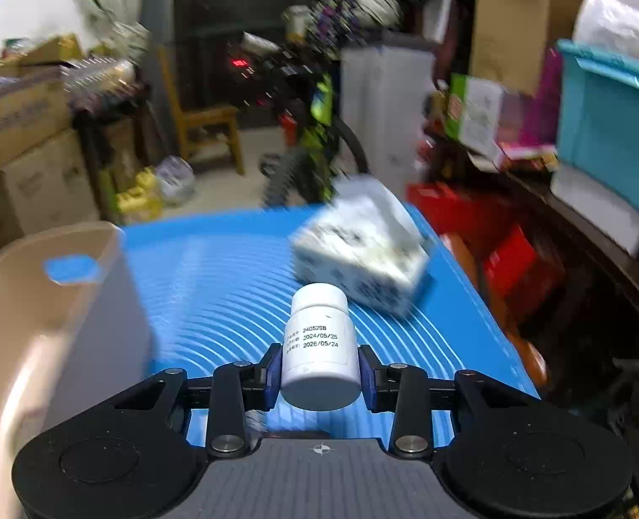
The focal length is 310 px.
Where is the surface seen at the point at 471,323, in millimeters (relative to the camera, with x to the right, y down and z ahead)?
(158, 64, 294)

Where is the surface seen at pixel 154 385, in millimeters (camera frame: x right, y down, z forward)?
(-49, 36, 77)

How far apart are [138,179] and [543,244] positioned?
67.33 inches

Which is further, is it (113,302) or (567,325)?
(567,325)

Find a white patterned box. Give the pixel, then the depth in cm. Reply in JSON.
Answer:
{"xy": [360, 254], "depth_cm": 30.0}

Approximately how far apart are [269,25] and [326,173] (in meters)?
2.449

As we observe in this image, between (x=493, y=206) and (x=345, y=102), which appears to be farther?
(x=345, y=102)

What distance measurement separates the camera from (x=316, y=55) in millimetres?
1044

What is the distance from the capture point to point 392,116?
1.200 metres

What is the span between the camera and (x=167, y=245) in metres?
0.421

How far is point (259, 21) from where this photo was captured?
2.219 meters

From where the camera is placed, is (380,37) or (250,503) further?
(380,37)

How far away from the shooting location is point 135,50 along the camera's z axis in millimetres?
1158

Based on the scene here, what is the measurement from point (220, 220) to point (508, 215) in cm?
82.7

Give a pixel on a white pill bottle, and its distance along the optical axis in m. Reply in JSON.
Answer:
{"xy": [318, 346], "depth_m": 0.121}

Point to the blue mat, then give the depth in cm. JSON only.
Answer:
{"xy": [223, 288], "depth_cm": 34.4}

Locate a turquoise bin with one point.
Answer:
[604,125]

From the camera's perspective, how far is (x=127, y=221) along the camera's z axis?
1.229 m

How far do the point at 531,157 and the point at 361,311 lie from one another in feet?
2.184

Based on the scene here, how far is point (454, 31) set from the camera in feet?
2.601

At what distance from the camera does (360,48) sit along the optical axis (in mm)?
1236
